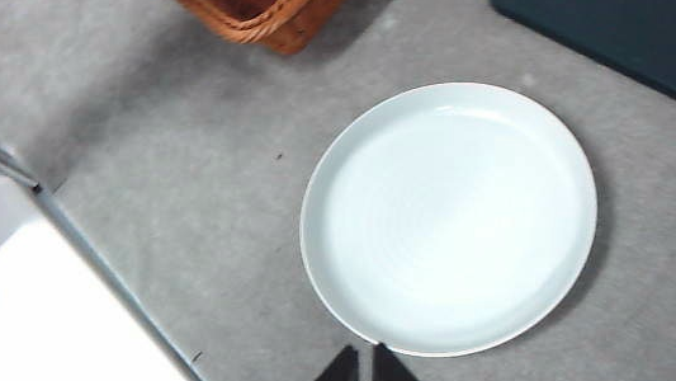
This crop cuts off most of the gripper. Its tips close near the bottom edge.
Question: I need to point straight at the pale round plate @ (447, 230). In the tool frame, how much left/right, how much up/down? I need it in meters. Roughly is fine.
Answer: 0.05 meters to the right; 0.06 meters down.

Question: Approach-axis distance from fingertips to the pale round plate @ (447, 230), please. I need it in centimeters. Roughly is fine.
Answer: 24 centimeters.

